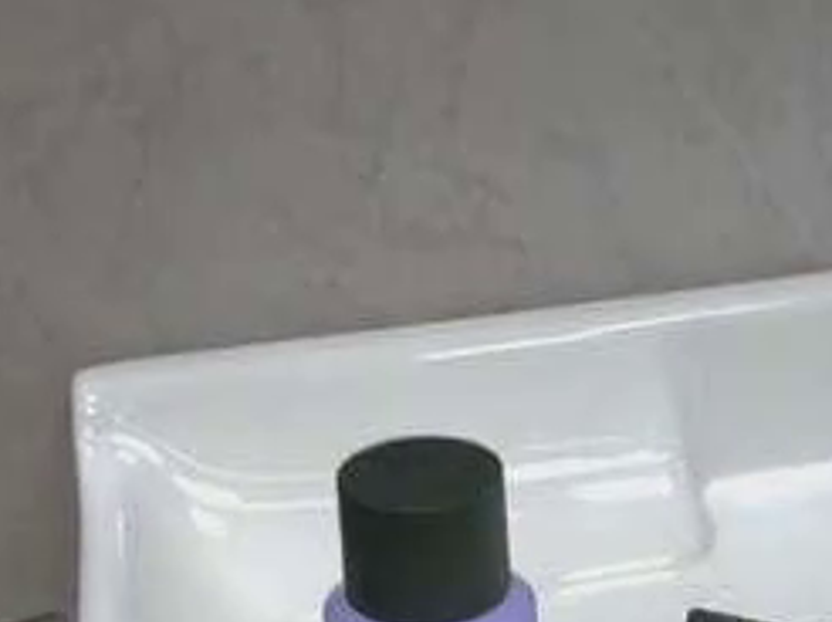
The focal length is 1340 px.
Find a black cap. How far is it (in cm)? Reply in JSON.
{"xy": [421, 501], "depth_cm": 25.8}
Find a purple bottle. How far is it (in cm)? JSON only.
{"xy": [427, 610], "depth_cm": 26.0}
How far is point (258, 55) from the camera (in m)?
0.448
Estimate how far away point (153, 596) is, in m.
0.413
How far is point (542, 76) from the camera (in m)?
0.465
